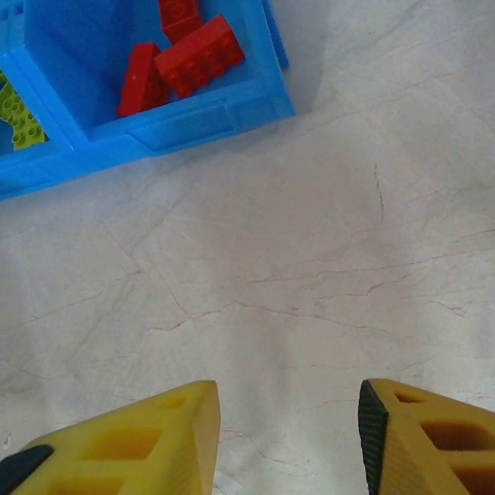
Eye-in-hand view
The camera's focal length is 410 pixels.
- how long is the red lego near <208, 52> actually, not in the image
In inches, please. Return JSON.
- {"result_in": 2.4}
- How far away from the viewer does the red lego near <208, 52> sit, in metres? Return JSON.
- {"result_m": 0.305}
